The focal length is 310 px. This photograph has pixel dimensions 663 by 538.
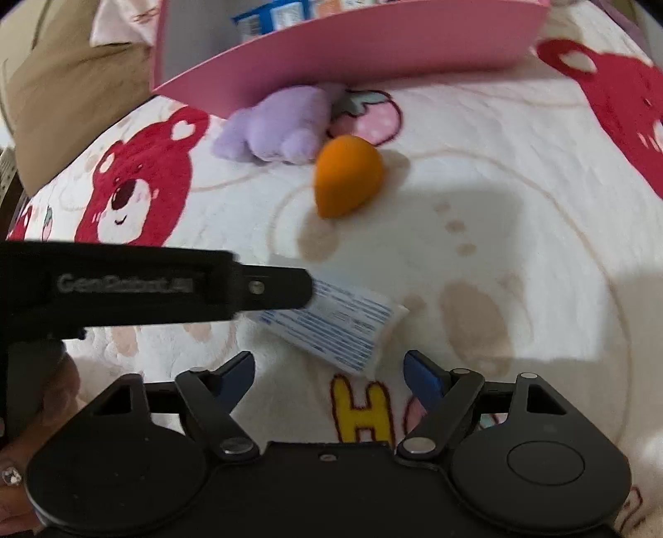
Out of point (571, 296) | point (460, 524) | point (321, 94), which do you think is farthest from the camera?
point (321, 94)

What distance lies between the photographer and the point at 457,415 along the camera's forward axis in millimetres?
68

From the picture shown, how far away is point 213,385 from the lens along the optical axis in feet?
0.312

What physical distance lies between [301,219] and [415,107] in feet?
0.337

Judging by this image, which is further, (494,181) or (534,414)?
(494,181)

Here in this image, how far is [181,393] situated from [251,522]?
50 mm

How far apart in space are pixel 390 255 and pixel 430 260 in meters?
0.020

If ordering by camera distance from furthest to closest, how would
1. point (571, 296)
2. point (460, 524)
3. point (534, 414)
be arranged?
point (571, 296) > point (534, 414) > point (460, 524)

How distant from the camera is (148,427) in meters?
0.058

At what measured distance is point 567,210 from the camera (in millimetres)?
119

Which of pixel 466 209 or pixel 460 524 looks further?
pixel 466 209

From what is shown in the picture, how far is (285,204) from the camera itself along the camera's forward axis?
18.7 centimetres

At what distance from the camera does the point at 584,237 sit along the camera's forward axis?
11.3cm

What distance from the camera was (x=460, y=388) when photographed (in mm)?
82

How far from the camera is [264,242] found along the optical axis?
18.5 cm

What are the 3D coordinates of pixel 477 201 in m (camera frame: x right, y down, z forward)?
(0.077, -0.047, 0.144)

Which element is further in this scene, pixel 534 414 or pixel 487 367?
pixel 487 367

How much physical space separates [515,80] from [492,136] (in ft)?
0.192

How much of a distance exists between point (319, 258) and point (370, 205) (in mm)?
40

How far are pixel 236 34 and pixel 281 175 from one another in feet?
0.588

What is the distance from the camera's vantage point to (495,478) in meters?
0.044

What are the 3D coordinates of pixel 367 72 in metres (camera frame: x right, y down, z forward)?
(0.026, -0.149, 0.173)

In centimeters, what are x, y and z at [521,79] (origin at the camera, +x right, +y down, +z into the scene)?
(12.7, -13.9, 13.8)
